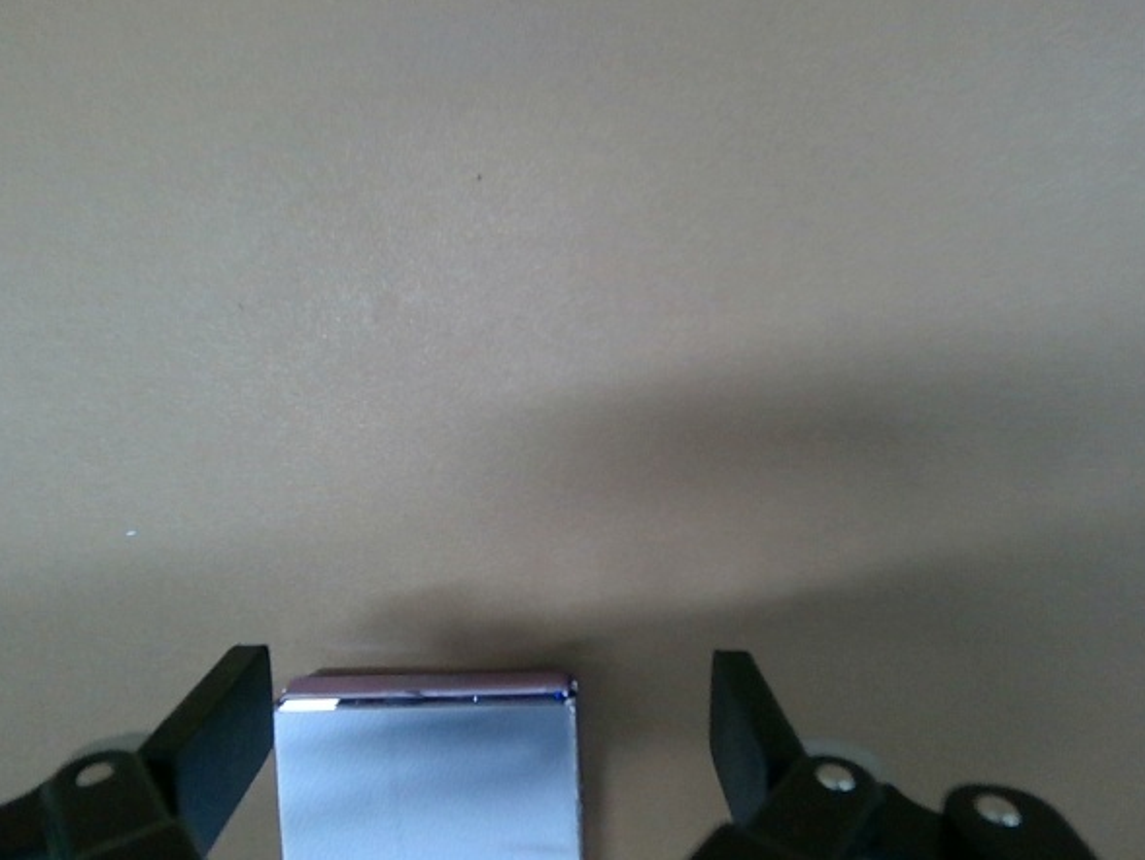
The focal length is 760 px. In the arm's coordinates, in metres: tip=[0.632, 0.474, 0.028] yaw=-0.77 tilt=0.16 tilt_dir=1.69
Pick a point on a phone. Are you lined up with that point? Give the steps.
Phone: at (420, 763)
Going straight down, the gripper lands at: (520, 625)
Gap right in the image ≈ -0.022 m
Gap up in the image ≈ -0.029 m
Image right, in the arm's axes = (cos(yaw), sin(yaw)) = (cos(-0.77), sin(-0.77)) = (0.718, -0.696)
Image up, in the arm's axes = (-sin(yaw), cos(yaw)) = (0.696, 0.718)
Move = gap right · image right + gap up · image up = -0.022 · (0.718, -0.696) + (-0.029) · (0.696, 0.718) = (-0.036, -0.006) m
Goal = tip + move = (0.632, 0.474) + (-0.036, -0.006) = (0.596, 0.468) m
Length of the move = √((-0.036)² + (-0.006)²) = 0.036 m
Lined up (within 0.02 m)? 0.036 ≥ 0.02, so no
